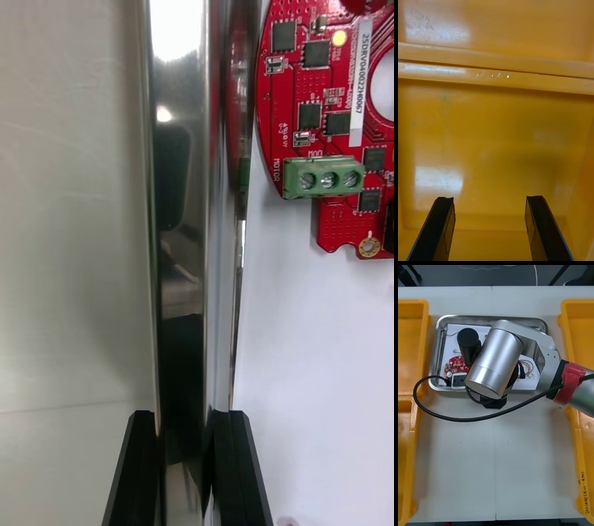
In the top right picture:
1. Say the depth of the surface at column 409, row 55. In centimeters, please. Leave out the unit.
14.9
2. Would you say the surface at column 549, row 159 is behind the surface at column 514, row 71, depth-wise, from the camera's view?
yes
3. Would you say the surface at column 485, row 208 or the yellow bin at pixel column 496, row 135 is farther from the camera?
surface at column 485, row 208
